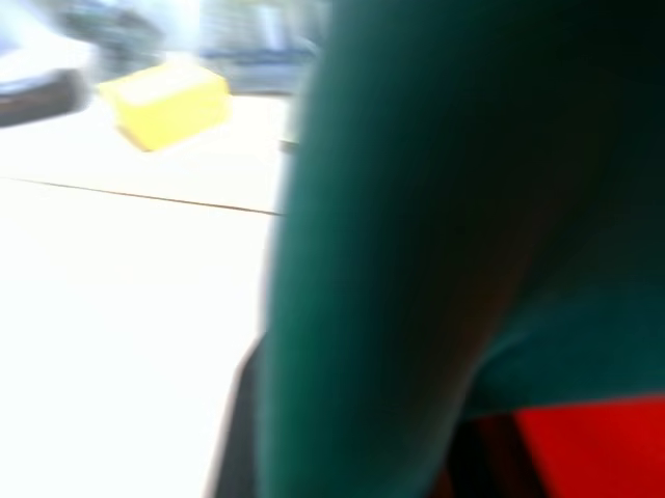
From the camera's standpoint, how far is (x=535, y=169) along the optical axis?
0.053 meters

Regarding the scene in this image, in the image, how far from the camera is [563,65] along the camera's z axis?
4.6cm

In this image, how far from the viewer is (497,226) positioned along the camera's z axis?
0.053m

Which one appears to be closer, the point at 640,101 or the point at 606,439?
the point at 640,101

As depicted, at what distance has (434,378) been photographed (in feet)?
0.196

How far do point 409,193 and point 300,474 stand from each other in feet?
0.132

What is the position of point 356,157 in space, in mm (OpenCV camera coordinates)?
(4, -12, 55)

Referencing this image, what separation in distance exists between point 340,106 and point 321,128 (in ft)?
0.059

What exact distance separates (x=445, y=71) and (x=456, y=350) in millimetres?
38

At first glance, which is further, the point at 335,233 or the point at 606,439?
the point at 606,439

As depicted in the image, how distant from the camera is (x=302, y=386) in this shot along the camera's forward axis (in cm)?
6.4

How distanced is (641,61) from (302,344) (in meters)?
0.058

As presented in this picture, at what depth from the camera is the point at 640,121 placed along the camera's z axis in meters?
0.046

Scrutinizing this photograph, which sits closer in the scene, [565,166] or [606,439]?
[565,166]

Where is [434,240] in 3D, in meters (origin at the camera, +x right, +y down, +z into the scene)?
(0.013, -0.001, 0.049)

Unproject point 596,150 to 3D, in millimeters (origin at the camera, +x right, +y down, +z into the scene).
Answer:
(35, -13, 52)

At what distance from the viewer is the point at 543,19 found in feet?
0.143

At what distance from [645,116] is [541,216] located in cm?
1.6

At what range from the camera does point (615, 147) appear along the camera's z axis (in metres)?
0.051

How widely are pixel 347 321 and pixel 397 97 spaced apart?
3.2 centimetres

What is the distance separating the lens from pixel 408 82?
1.82 inches
